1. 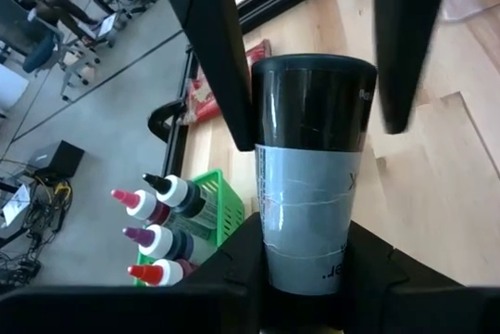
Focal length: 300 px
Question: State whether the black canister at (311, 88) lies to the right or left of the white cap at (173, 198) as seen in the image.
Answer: Right

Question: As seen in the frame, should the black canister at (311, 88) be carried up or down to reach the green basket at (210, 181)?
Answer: Down

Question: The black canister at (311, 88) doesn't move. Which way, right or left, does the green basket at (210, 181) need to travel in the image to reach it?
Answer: Right

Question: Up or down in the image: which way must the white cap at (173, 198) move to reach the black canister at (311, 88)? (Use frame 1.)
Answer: Up

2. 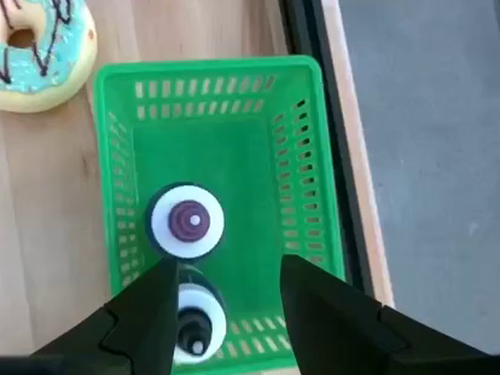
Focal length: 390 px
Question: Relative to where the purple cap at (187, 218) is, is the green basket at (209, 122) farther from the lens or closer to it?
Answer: Farther

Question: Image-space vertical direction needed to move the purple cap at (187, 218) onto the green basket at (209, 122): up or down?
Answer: Up

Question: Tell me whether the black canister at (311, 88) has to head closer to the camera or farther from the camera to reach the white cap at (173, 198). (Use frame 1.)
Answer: Farther

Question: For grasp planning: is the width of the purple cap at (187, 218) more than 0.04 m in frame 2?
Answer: No

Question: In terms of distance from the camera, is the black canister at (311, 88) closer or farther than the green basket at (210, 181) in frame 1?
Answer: Closer

